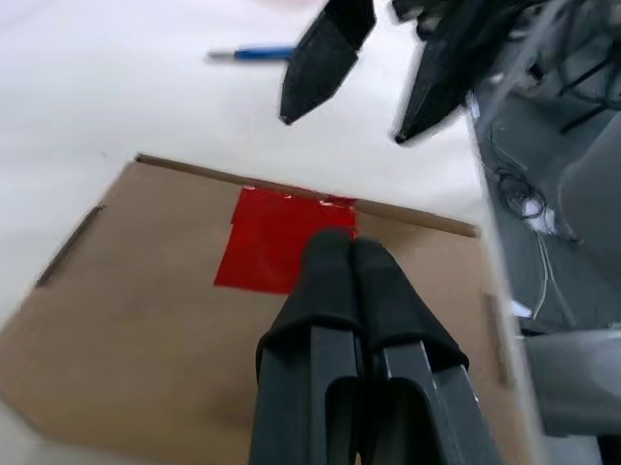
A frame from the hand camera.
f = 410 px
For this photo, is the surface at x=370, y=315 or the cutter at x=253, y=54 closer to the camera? Pretty sure it's the surface at x=370, y=315.
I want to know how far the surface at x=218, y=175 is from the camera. 155 millimeters or so.
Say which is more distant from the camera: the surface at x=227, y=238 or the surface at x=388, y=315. The farther one is the surface at x=227, y=238.
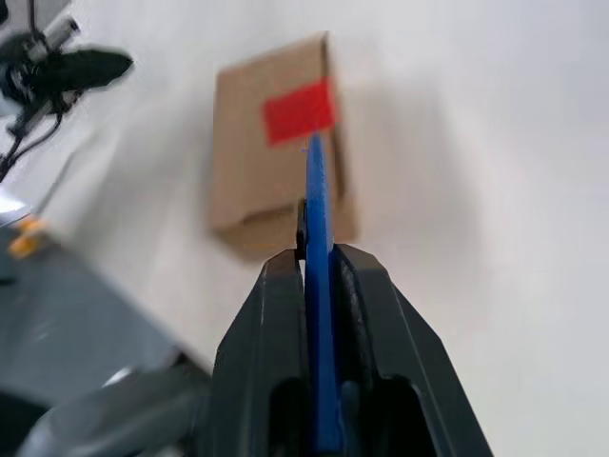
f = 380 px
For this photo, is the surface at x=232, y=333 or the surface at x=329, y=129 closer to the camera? Pretty sure it's the surface at x=232, y=333.
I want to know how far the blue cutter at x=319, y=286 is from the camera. 76 millimeters or so.
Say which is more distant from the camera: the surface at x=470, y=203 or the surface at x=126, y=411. The farther one is the surface at x=126, y=411.
